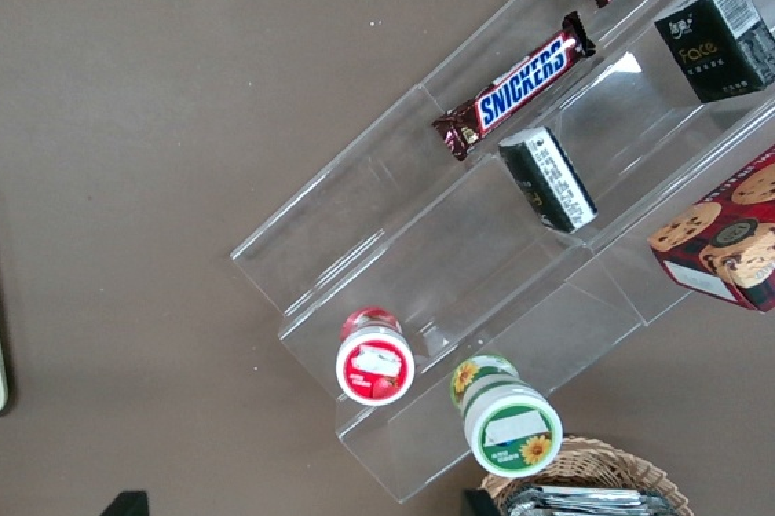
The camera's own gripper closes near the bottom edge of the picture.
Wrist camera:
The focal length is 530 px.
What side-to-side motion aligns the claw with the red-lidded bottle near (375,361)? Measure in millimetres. Right 32 mm.
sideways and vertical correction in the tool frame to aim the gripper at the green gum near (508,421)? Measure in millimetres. Right 107 mm; down 31 mm.
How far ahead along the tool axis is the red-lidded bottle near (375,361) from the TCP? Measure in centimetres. Approximately 21.6 cm.
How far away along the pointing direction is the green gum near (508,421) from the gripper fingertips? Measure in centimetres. Approximately 15.4 cm.
